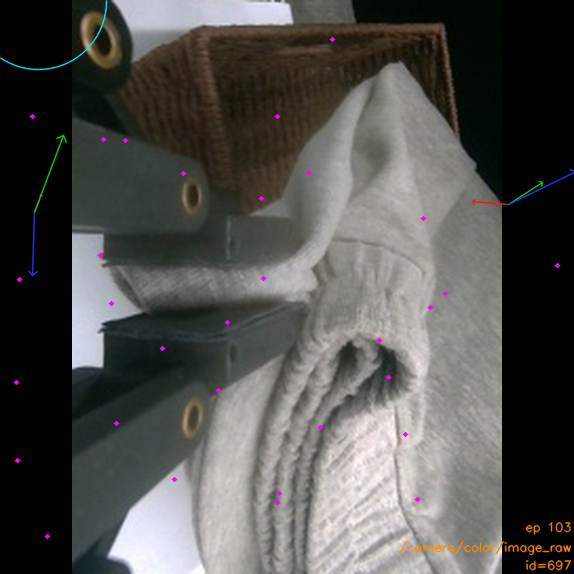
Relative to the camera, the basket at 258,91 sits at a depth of 37.4cm.
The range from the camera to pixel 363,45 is 33.2cm.
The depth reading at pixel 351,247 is 12.6cm.
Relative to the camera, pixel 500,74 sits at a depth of 97.1cm.
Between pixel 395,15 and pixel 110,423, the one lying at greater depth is pixel 395,15.
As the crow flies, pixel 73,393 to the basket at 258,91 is 35.4cm.
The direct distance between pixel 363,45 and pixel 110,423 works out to 35.0cm.
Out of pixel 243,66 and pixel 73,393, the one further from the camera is pixel 243,66.
